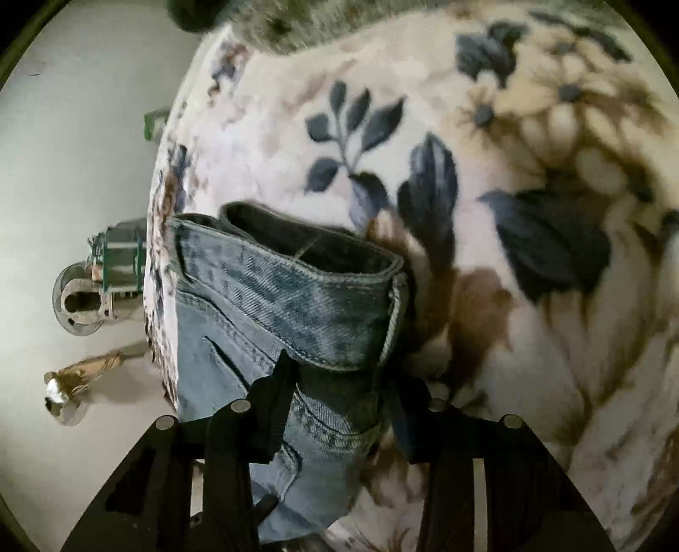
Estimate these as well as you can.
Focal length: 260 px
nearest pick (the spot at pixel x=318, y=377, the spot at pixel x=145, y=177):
the spot at pixel x=318, y=377
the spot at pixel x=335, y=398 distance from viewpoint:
9.8 centimeters
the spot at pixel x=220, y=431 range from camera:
6.1 centimeters
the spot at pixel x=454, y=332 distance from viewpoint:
8.0 centimeters
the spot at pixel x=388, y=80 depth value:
8.5 centimeters
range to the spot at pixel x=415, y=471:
9.3 centimeters
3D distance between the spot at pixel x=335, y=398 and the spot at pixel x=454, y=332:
5.3 centimeters
